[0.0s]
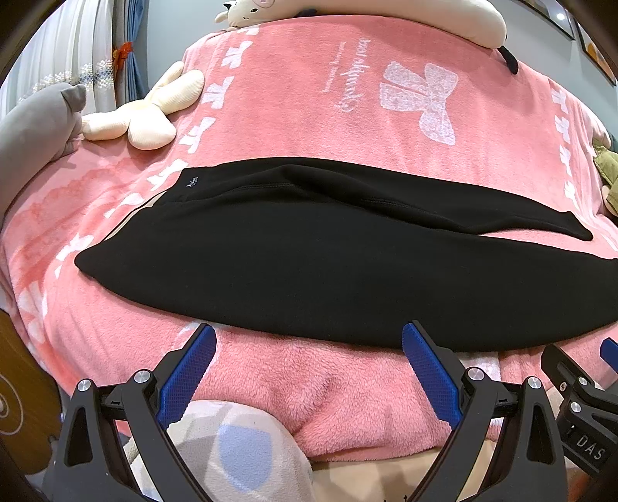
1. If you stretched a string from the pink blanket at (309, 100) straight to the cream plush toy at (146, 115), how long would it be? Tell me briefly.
I'd say 48.0 centimetres.
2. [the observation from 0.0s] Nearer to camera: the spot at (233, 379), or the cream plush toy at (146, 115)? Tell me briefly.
The spot at (233, 379) is closer.
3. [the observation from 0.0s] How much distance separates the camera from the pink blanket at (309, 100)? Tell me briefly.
49.2 centimetres.
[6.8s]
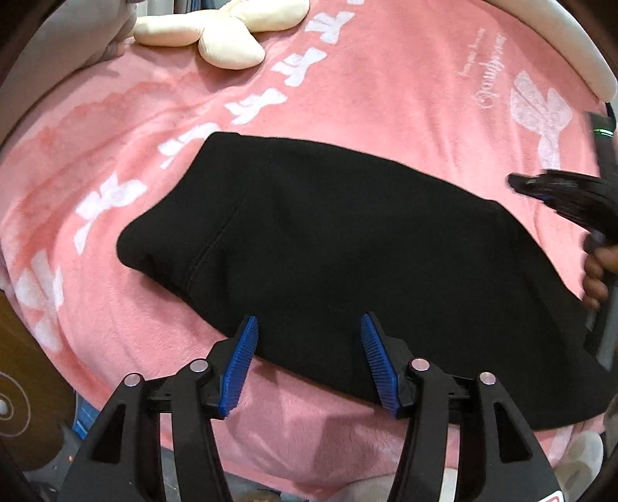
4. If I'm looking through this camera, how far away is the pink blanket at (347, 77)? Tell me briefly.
Roughly 35.0 centimetres.
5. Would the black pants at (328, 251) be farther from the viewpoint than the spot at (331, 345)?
yes
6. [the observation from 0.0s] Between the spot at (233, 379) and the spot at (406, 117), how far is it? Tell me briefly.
About 62.3 centimetres.
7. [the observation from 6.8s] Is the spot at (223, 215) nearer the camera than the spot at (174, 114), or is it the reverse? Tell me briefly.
Should be the spot at (223, 215).
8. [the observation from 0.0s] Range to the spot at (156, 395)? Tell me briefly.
The camera is 6.1 centimetres from the spot at (156, 395).
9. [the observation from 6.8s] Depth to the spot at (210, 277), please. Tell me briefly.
About 13.3 centimetres.
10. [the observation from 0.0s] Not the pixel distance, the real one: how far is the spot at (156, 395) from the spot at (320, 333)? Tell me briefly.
I get 11.8 centimetres.
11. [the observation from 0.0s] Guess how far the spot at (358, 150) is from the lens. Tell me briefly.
Looks like 46.6 centimetres.
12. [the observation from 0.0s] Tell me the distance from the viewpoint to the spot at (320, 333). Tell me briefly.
Somewhere near 16.2 centimetres.
